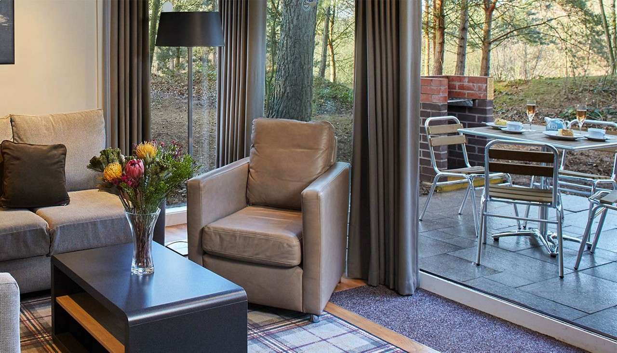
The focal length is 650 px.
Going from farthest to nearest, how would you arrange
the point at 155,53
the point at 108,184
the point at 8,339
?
the point at 155,53 > the point at 108,184 > the point at 8,339

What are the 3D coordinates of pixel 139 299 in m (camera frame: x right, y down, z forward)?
(-0.63, 0.46, 2.42)

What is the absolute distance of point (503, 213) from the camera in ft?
12.3

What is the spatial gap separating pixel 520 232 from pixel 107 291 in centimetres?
222

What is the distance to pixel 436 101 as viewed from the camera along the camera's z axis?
12.0 ft

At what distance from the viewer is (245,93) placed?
4957 millimetres

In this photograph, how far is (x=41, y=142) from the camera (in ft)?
12.8

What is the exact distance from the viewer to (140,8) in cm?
452

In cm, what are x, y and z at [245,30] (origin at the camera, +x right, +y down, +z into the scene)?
(-48, -111, 493)

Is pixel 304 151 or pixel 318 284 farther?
pixel 304 151

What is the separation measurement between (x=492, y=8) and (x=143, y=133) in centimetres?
264

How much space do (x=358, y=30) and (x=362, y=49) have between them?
0.12 m

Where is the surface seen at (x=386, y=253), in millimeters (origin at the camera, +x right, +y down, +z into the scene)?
(466, 457, 3867)

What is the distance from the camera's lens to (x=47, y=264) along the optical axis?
351 centimetres

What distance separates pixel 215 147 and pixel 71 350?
2.72 metres

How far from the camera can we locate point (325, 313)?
3467mm

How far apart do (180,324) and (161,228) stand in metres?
1.73

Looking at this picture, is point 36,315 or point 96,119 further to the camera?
point 96,119

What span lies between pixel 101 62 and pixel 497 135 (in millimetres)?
2725

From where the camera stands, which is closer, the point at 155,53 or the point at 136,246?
the point at 136,246

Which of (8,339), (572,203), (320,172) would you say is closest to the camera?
(8,339)

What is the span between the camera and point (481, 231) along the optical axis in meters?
3.66

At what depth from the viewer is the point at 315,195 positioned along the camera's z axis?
10.6 feet
